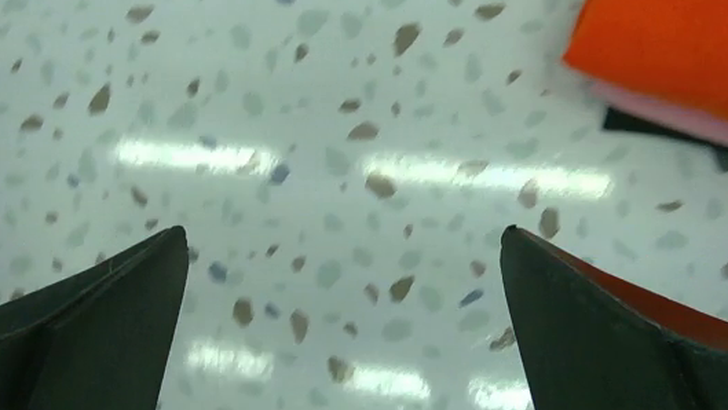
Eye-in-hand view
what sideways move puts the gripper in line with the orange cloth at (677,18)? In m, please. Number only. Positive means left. -0.174
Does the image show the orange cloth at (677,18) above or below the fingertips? above
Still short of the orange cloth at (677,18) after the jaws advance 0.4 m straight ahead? no
